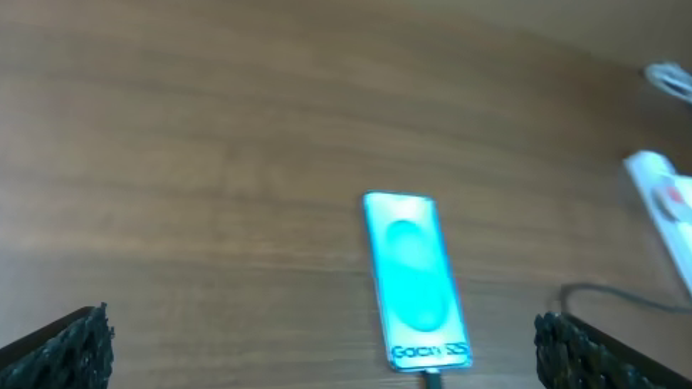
How far apart, point to point, are the phone seen at column 417, row 279 and the socket seen at column 682, row 228, in mm? Roughly is fine. Spell it out.
three hundred eighty-six millimetres
Using depth, how far is the surface at column 668, row 120 from the surface at column 238, row 181, in mm? Roughly is fine. Spell it out.
seven hundred thirty millimetres
Does the surface at column 238, row 181 sit beyond the 700 millimetres mark from the camera? Yes or no?
no
distance camera the surface at column 239, row 208
Measure in mm. Roughly is fine. Spell it out.
three hundred fifty-two millimetres
Find the depth of the phone seen at column 417, row 279. Measure in mm. Roughly is fine. Spell it out.
three hundred seventy-eight millimetres
distance camera the surface at column 259, row 157
Measure in mm. Roughly is fine. Spell it out.
three hundred eighty-three millimetres
For this image, determine the depth of the surface at column 668, row 120. Measure in mm. Roughly is fine. Spell it out.
seven hundred fifty-one millimetres
Find the distance between the socket seen at column 682, row 228 and the camera. Measure in mm. Roughly is fine. Spell it out.
five hundred fifty-six millimetres
